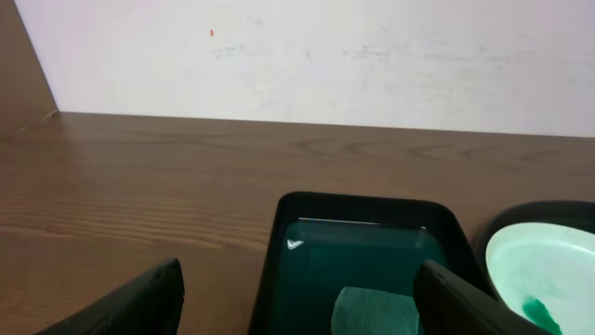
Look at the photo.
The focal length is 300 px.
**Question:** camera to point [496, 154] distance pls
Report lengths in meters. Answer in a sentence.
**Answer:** From where the picture was taken, point [496, 154] is about 0.518 meters away.

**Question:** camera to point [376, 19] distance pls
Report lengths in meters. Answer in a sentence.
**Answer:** From where the picture was taken, point [376, 19] is about 0.499 meters away.

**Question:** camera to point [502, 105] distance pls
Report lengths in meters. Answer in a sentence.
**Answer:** From where the picture was taken, point [502, 105] is about 0.561 meters away.

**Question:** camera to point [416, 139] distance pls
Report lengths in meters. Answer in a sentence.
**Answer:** From where the picture was taken, point [416, 139] is about 0.562 meters away.

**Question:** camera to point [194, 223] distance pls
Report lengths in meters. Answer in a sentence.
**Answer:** From where the picture was taken, point [194, 223] is about 0.351 meters away.

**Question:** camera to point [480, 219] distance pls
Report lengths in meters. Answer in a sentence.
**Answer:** From where the picture was taken, point [480, 219] is about 0.373 meters away.

